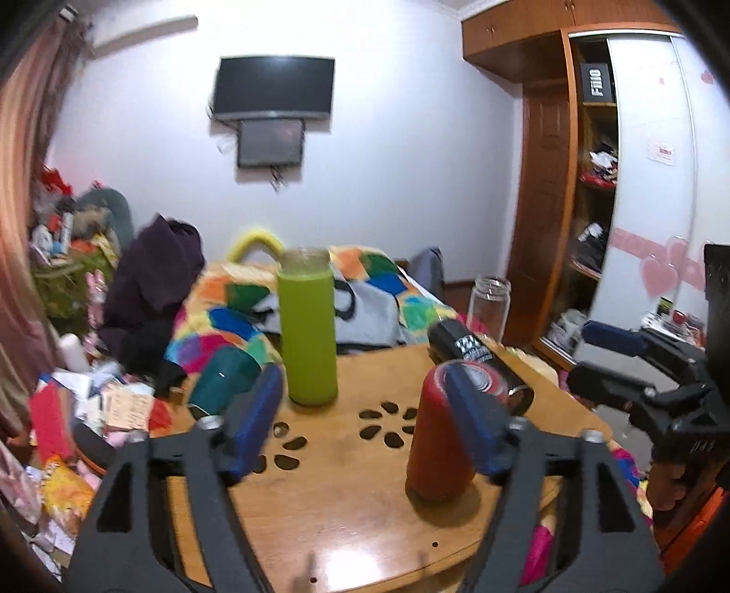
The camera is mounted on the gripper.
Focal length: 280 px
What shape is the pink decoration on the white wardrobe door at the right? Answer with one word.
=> Heart
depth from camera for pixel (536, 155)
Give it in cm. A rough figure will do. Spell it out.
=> one hundred ninety-three centimetres
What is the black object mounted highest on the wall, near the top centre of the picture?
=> A flat-screen TV
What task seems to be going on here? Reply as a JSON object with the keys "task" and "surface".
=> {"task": "handling drink containers with a gripper", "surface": "wooden table"}
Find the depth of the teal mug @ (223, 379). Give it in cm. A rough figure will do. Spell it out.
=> twenty-seven centimetres
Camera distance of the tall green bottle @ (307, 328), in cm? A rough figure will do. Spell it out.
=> twenty-nine centimetres
